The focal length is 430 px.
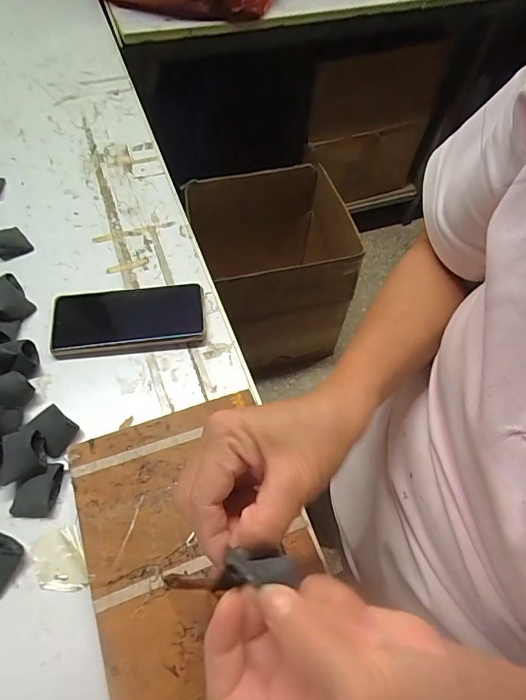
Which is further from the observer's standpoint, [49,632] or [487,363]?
[49,632]

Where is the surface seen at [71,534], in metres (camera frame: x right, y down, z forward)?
(-0.163, 0.157, 0.369)

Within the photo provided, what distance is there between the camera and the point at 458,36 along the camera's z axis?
3.683 ft

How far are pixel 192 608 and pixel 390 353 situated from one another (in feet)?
0.816

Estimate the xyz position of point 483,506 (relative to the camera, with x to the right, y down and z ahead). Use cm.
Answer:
(12.9, 9.2, 25.5)

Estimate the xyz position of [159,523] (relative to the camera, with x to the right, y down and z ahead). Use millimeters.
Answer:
(-88, 147, 369)

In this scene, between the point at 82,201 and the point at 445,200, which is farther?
the point at 82,201

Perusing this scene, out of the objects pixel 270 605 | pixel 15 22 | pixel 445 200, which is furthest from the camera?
pixel 15 22

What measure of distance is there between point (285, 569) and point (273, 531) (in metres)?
0.017

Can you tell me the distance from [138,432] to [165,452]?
32 mm

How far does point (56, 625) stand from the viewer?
1.111 ft

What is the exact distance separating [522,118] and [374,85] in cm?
113.8

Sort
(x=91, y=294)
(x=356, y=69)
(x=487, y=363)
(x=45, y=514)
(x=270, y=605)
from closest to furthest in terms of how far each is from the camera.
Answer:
(x=270, y=605) < (x=487, y=363) < (x=45, y=514) < (x=91, y=294) < (x=356, y=69)

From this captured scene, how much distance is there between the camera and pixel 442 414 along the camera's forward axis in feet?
0.952

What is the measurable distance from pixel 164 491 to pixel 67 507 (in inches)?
3.40

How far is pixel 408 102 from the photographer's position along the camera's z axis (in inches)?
48.90

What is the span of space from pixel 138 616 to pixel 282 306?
31.84 inches

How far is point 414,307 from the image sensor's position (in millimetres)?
315

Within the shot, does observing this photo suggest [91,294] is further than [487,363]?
Yes

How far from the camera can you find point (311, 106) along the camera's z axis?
121.6 cm

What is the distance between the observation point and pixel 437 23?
3.530 feet

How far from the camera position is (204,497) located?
213 millimetres

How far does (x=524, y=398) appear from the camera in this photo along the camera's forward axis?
225 millimetres
